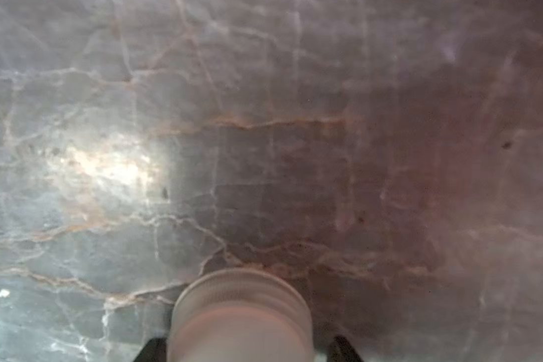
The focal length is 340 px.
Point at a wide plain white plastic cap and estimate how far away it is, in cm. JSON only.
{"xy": [241, 355], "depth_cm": 8.4}
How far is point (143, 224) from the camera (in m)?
0.088
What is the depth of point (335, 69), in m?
0.072
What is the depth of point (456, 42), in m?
0.069
